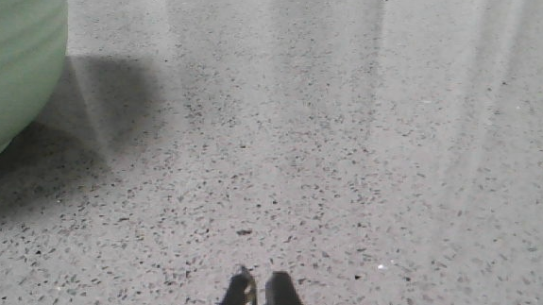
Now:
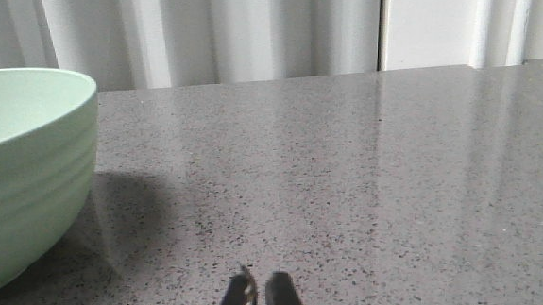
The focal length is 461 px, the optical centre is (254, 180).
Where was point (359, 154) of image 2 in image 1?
[362, 34]
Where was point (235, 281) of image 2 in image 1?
on the gripper
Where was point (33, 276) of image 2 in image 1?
[10, 158]
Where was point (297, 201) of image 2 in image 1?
[295, 83]
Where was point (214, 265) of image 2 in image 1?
[205, 147]
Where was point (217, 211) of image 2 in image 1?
[207, 93]
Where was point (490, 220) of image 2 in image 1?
[503, 98]
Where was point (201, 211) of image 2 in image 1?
[190, 94]
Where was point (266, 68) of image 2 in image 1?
out of view
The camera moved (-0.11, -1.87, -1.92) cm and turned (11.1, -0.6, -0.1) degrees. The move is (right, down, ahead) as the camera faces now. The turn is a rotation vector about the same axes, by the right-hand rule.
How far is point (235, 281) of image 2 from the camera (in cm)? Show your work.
Match in image 1: it moves with the camera, so can't triangulate
Depth ≈ 10.8 cm
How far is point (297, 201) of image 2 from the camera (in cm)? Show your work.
Match in image 1: (295, 83)
Lens distortion: small
With the camera's turn undone = (295, 83) rotated by (-11.1, 0.6, 0.1) degrees = (299, 174)
Parallax in y = 174 − 201 = -27 px
Pixels from centre = 174 − 180 = -6 px
Depth = (focal length × move down − pixels from centre × move ahead) / parallax = (461 × (-1.87) − (-6) × (-1.92)) / (-27) = (-862.07 − 11.52) / (-27) = -873.59 / (-27) = 32.4 cm
